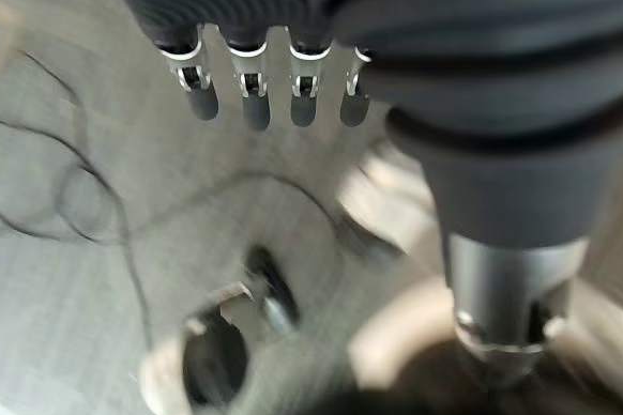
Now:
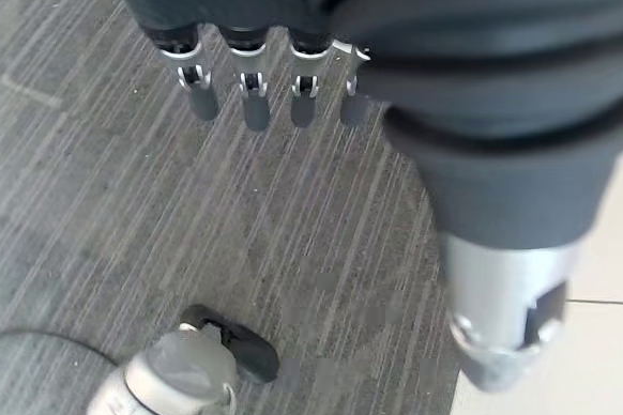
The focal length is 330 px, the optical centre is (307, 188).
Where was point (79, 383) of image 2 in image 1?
[312, 243]
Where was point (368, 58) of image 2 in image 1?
on the gripper
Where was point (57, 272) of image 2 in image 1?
[281, 156]
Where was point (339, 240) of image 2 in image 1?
hidden
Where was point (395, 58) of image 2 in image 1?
on the gripper
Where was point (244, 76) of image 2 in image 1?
on the gripper
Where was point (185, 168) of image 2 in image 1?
hidden
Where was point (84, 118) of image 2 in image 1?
hidden
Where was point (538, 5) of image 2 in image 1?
on the gripper
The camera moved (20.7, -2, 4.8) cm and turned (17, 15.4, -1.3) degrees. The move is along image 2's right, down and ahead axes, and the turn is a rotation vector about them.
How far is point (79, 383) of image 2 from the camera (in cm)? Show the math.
Match in image 1: (312, 243)
Lens distortion: small
Corrected for the turn = (312, 243) rotated by (-17, -15.4, 1.3) degrees = (214, 356)
Parallax in x = 214 − 79 = 135 px
Pixels from centre = 214 − 307 = -93 px
Depth = (focal length × move right − pixels from centre × move ahead) ÷ parallax = (330 × 20.7 − (-93) × 4.8) ÷ 135 = (6831 − (-446.4)) ÷ 135 = 7277.4 ÷ 135 = 53.9 cm
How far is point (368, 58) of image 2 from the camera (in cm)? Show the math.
Match in image 1: it moves with the camera, so can't triangulate
Depth by eye ≈ 6.6 cm
